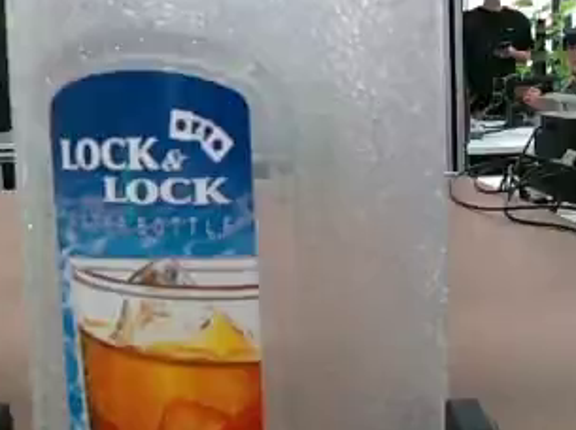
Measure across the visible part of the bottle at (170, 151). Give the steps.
Physical size: about 7.9 cm
Edge pixels: (21, 156), (442, 142)
Size in pixels = sqrt((442 - 21)^2 + (156 - 142)^2) = 421 px
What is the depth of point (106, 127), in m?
0.119
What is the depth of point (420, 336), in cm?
14.0
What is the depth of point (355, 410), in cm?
12.9
